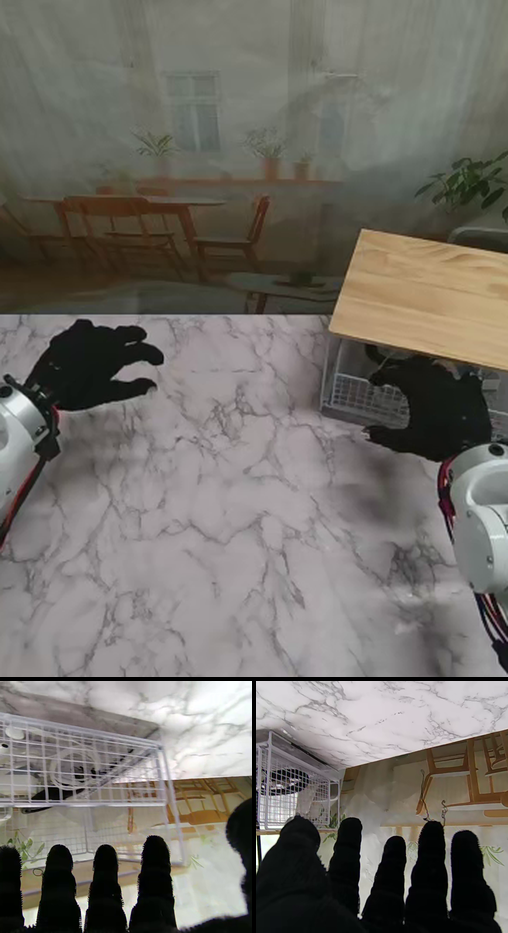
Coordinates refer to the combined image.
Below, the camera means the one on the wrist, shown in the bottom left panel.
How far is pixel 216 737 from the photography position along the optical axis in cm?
31.9

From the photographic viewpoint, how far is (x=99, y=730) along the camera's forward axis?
0.787 feet

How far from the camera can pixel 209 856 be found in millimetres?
738

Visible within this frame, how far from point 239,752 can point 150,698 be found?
27.4 cm

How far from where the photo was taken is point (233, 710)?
0.252 m

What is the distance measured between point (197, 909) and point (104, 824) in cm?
41.1

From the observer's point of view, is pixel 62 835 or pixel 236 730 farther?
pixel 62 835

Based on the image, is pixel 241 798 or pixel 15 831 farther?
pixel 241 798

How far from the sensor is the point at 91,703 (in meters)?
0.191

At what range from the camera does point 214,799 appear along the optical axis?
867 mm

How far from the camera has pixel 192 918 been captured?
0.640 m

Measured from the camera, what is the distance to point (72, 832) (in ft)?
2.095

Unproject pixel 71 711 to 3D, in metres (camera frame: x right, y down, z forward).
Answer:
(-0.058, -0.101, 0.196)

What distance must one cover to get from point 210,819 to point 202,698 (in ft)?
2.189

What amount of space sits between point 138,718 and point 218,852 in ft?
2.214

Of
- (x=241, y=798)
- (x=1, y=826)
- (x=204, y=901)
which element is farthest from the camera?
(x=241, y=798)

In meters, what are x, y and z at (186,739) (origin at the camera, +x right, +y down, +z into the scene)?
(0.090, -0.103, 0.307)
